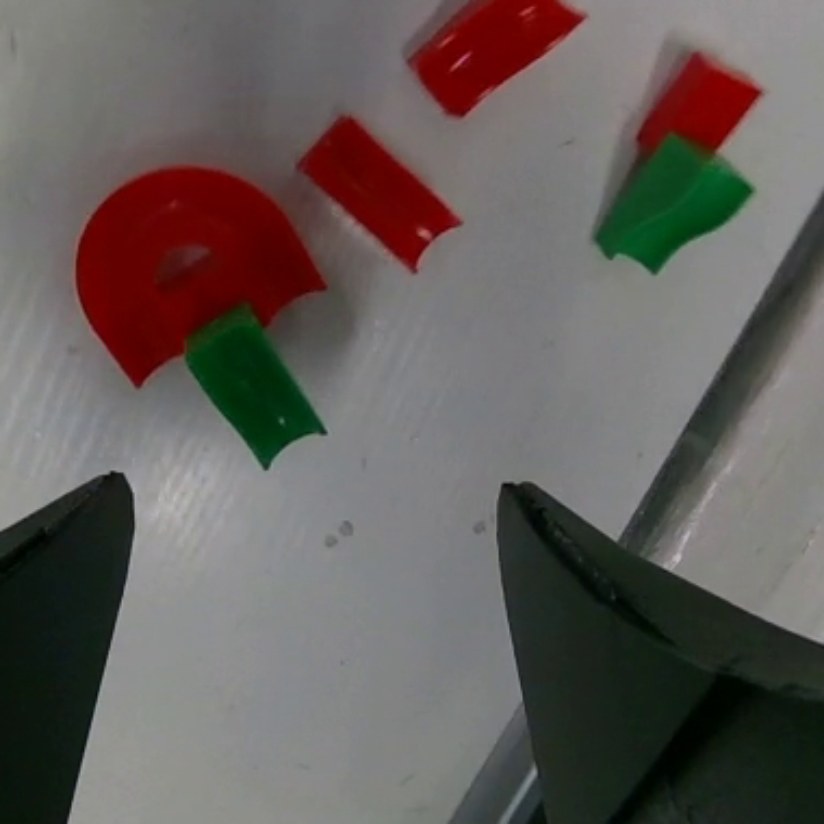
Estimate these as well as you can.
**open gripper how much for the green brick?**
I'd say 0.015 metres.

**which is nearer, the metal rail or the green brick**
Going with the green brick.

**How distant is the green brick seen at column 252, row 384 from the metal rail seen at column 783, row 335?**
Approximately 0.159 metres.

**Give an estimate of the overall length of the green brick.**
Around 0.030 metres, longest side.

